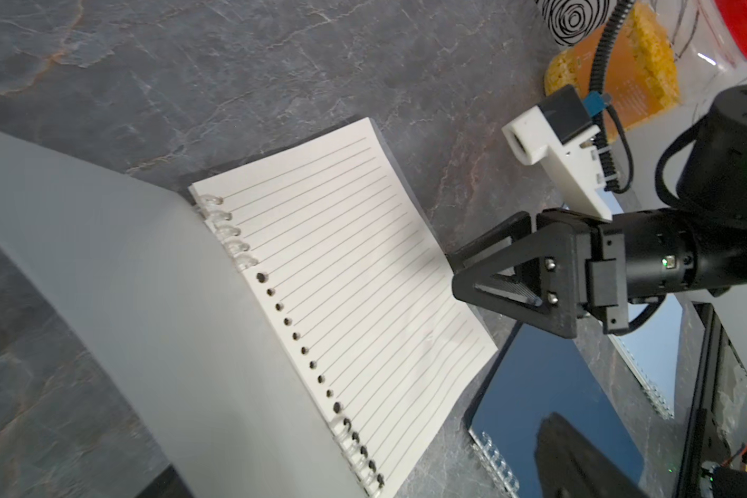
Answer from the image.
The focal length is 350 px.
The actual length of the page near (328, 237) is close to 0.211 m.
